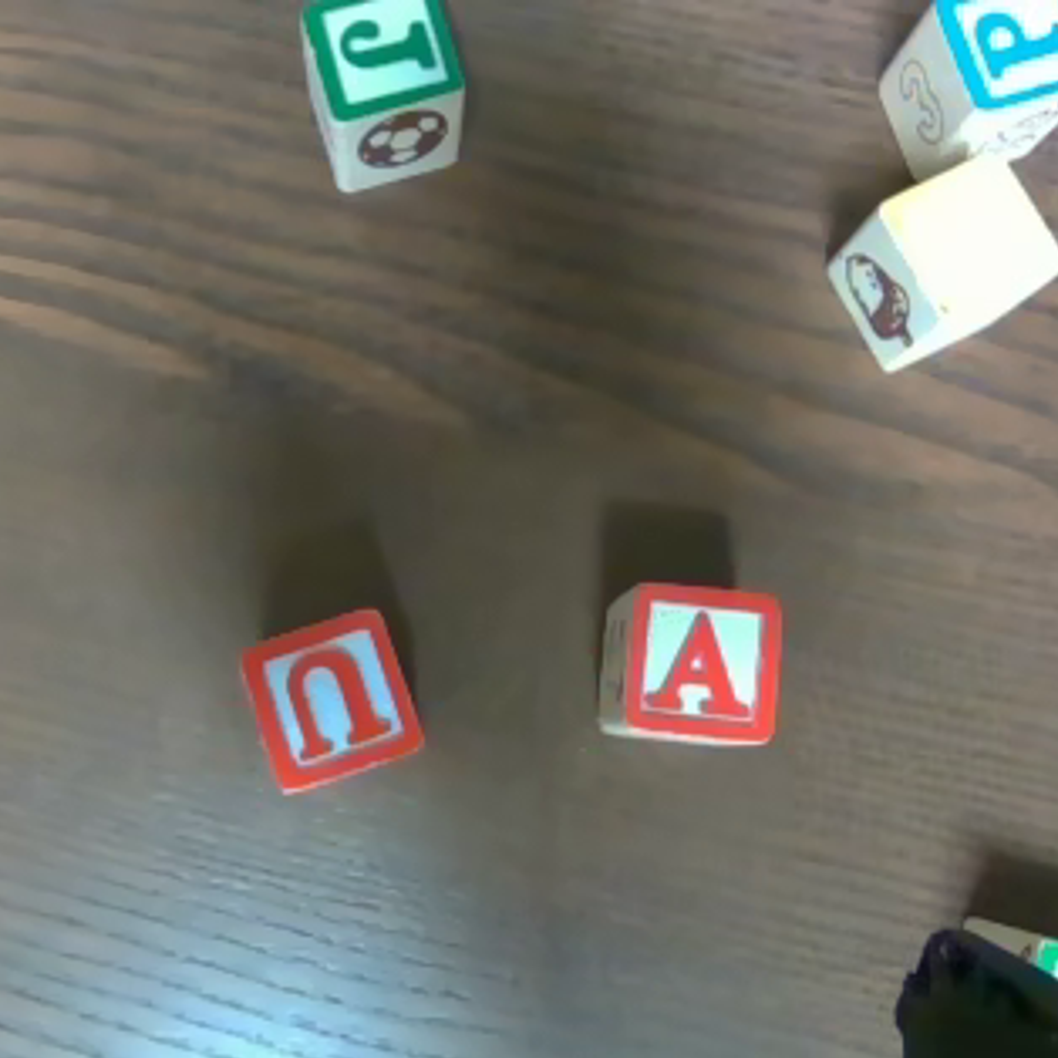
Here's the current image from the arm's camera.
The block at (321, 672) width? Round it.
0.03 meters
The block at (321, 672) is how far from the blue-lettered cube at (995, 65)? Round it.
0.19 meters
